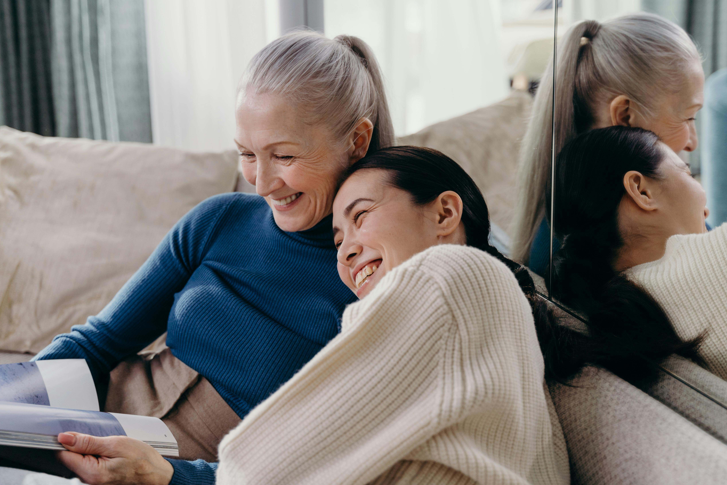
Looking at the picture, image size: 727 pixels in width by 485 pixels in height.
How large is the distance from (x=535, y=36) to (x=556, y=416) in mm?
720

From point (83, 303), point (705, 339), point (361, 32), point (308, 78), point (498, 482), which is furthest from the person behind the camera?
point (361, 32)

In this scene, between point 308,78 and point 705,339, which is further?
point 308,78

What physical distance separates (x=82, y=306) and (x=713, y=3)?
1.49 m

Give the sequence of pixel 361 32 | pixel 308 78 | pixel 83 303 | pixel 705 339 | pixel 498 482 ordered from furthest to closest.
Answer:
pixel 361 32 → pixel 83 303 → pixel 308 78 → pixel 705 339 → pixel 498 482

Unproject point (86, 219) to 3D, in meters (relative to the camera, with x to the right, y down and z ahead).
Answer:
(-0.74, -0.06, 1.70)

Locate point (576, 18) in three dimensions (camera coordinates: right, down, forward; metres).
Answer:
(0.34, -0.36, 1.03)

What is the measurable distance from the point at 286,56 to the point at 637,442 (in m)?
0.78

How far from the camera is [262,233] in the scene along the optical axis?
120cm

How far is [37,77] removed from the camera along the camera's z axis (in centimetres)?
271

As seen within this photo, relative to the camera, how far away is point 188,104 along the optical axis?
2.54 meters

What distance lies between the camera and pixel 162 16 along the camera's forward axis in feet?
8.10

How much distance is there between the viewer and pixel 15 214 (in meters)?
1.69

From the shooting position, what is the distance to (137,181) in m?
1.74

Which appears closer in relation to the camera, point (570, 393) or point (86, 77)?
point (570, 393)

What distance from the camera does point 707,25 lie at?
30.5 inches

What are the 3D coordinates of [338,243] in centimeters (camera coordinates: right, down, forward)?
(-4, 0, 103)

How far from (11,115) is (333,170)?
212cm

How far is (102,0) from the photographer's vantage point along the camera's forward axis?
2.57 meters

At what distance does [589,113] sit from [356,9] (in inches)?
60.5

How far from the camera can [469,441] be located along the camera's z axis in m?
0.69

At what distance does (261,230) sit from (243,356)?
0.24 m

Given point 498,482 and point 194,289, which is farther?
point 194,289
